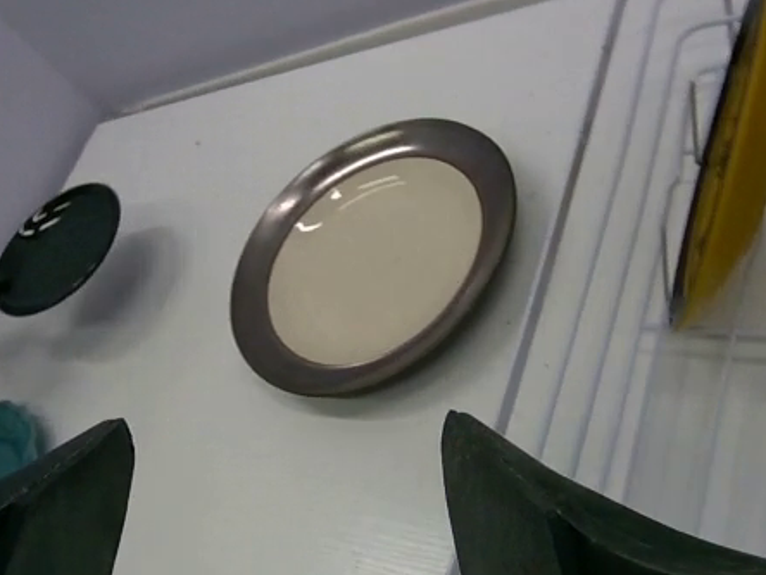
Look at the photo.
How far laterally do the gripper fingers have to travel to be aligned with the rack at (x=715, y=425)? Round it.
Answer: right 0.19 metres
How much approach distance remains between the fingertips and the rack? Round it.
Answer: 0.09 metres
